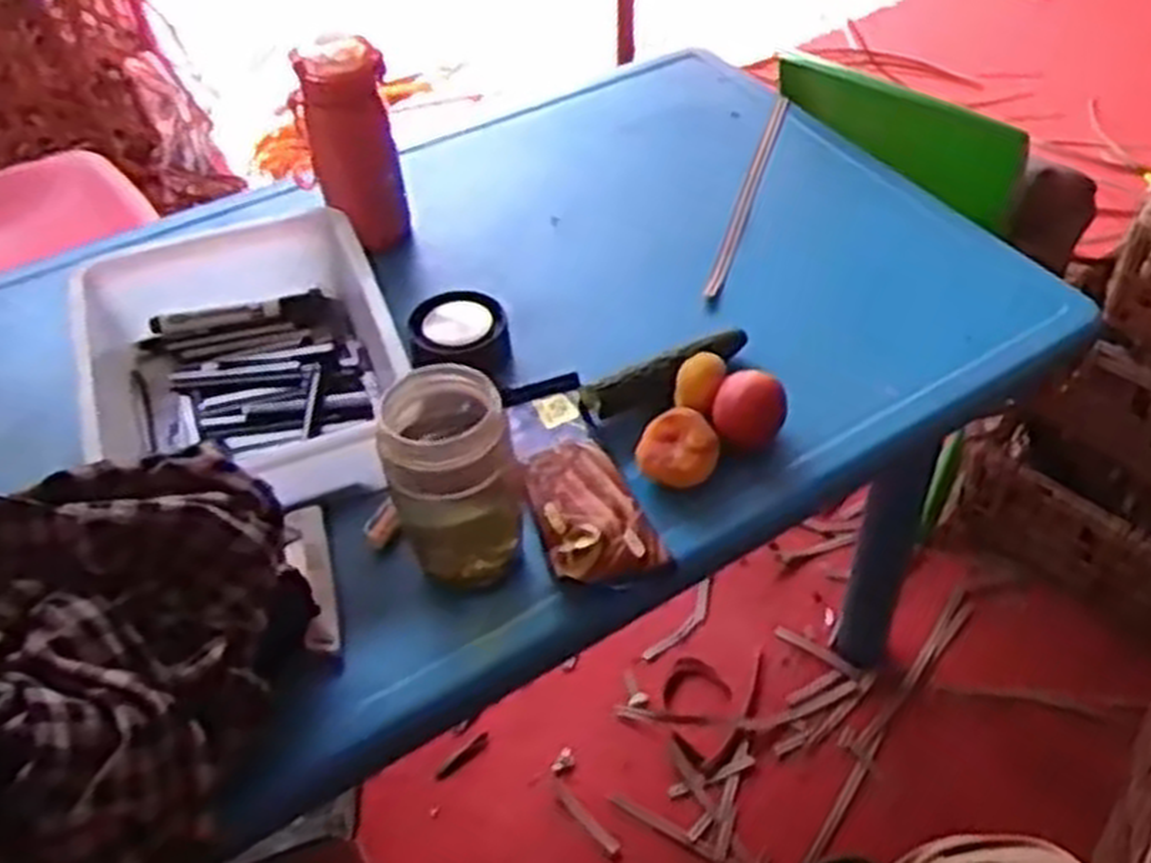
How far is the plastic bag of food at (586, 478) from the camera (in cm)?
74.2
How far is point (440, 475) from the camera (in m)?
0.63
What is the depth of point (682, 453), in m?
0.73
